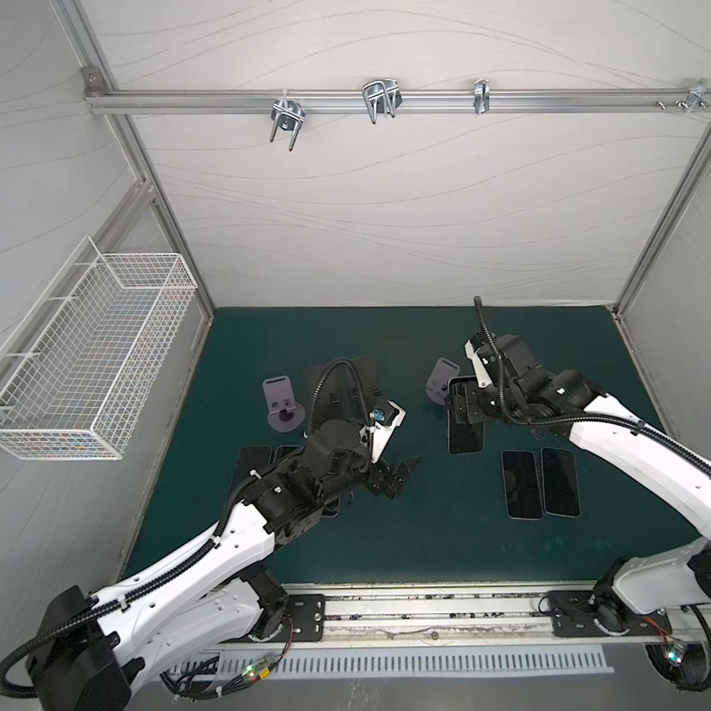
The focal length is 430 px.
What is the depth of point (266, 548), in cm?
52.4
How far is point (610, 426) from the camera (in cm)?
51.2
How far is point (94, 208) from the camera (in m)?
0.806
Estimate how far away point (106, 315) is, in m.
0.780
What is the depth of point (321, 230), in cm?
107.2
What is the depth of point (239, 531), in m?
0.512
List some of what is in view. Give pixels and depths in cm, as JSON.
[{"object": "purple round stand", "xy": [284, 411], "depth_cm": 97.5}, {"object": "black folding phone stand", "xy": [320, 380], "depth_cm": 96.0}, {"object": "white wire basket", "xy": [79, 375], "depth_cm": 69.8}]
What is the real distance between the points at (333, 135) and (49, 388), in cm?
67.2
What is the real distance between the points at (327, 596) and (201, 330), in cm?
80.4
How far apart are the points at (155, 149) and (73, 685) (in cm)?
91.9
